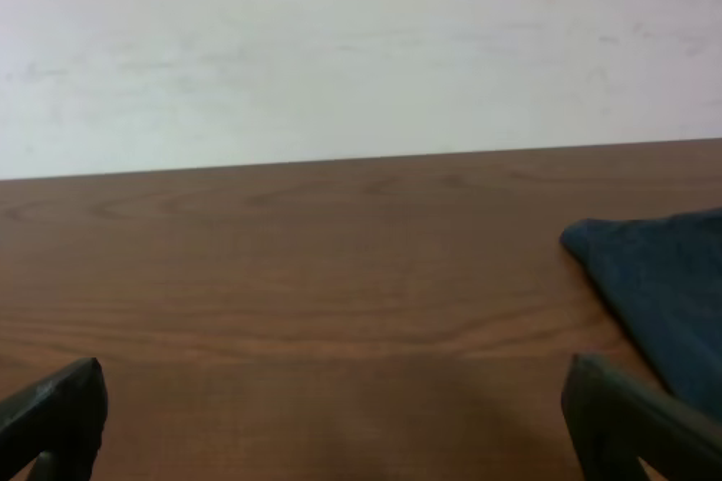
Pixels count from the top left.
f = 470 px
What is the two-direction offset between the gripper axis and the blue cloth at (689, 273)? 10.1 inches right, 3.9 inches down
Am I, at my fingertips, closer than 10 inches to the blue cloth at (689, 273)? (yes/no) No
